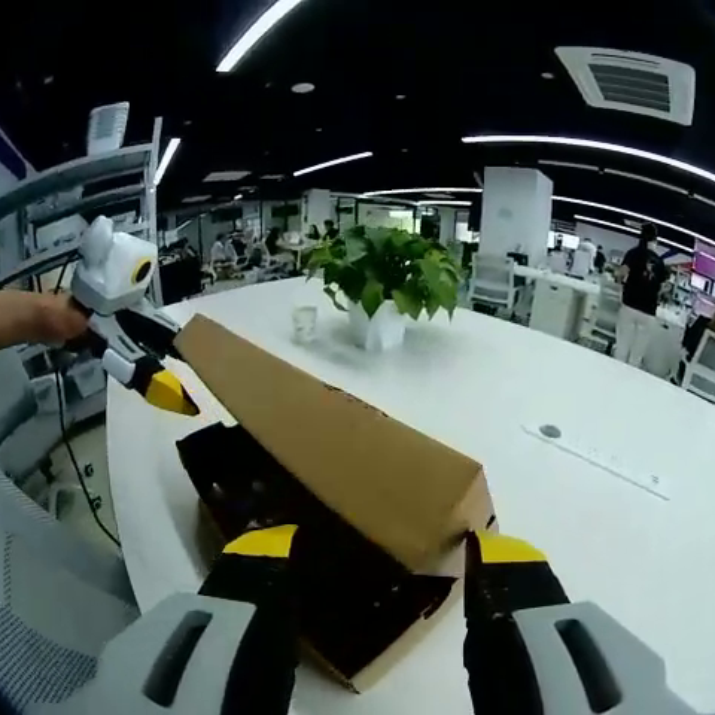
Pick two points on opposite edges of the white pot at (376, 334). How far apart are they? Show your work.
Actual span ~ 13.1 cm
Edge pixels: (352, 329), (405, 322)
Apparent span = sqrt((405 - 352)**2 + (329 - 322)**2) = 53 px
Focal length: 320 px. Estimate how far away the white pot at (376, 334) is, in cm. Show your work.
Depth = focal length * actual span / apparent span = 320 * 13.1 / 53 = 79.1 cm
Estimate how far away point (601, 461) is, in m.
0.40
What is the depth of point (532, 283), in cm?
306.6
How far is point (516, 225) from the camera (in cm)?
463.5
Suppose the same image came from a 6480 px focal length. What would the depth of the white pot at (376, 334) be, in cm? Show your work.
Depth = focal length * actual span / apparent span = 6480 * 13.1 / 53 = 1601.7 cm
